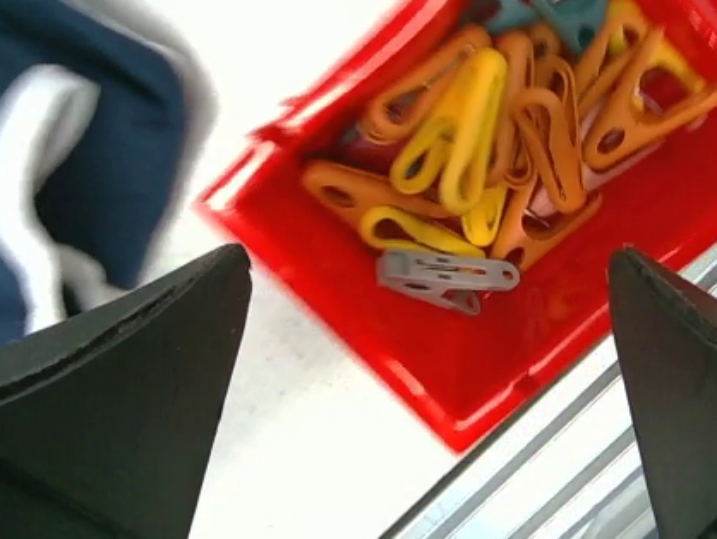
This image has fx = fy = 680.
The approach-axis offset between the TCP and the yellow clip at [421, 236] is 68 mm.
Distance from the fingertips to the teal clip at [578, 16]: 129 mm.
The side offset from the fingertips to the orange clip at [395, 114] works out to 17 mm left.
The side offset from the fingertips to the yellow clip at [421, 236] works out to 9 mm left.
